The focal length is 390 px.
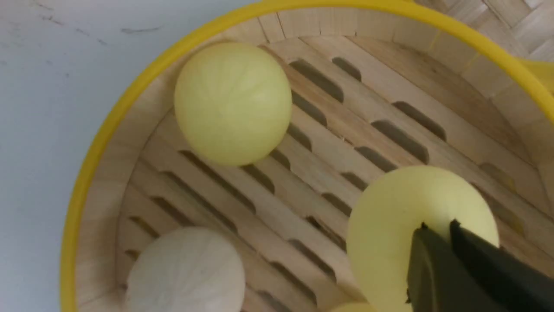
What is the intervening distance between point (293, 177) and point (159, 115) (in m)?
0.08

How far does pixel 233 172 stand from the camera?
0.20 m

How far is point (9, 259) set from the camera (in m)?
0.24

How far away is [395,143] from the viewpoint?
0.641ft

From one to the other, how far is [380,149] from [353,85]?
0.04 m

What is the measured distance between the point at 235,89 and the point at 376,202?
79 millimetres

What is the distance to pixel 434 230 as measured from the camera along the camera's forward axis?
12.3 cm

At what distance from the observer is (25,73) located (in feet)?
0.84

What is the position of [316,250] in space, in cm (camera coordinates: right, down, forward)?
(1.5, 4.3, 19.3)

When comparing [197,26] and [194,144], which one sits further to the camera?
[197,26]

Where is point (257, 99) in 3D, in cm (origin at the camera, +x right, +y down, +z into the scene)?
(-1.2, -2.8, 17.2)

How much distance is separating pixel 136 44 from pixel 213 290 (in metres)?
0.17

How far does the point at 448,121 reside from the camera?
19.1 cm

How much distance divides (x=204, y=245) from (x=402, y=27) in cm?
12.9

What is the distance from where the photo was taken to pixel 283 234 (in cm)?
19.6

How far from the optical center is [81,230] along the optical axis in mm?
173

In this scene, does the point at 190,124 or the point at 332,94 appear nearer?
the point at 190,124

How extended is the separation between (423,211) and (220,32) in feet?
0.38

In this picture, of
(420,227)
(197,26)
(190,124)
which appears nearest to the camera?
(420,227)

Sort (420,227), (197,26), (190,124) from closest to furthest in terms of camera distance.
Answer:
(420,227) < (190,124) < (197,26)

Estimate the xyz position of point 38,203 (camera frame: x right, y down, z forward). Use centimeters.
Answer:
(-15.2, 2.5, 24.3)

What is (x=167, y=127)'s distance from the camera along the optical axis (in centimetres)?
21.2
